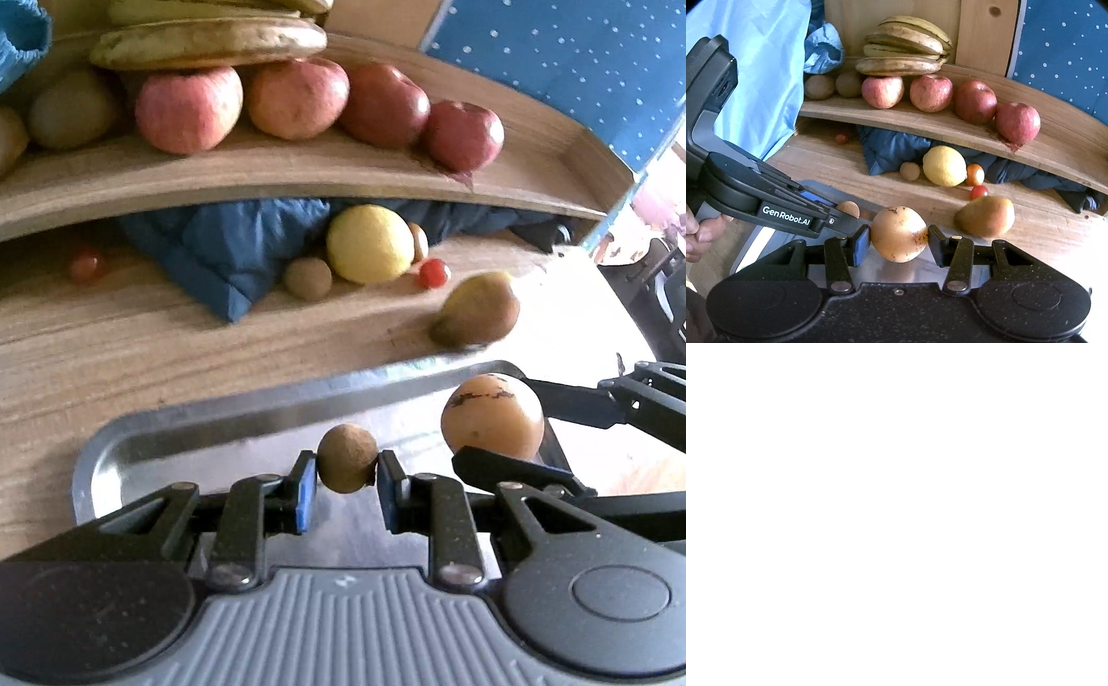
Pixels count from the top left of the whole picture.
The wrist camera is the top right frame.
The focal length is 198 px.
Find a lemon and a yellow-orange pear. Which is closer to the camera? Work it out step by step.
Lemon: pixel (944, 166), depth ~ 25.2 cm
Yellow-orange pear: pixel (898, 234), depth ~ 13.0 cm
Compare the depths: 13.0 < 25.2
Closer to the camera: yellow-orange pear
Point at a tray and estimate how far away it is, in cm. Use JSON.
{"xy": [755, 243], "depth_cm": 19.9}
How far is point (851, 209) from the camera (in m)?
0.20
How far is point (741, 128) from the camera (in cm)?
25.1
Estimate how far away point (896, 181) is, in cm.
29.1
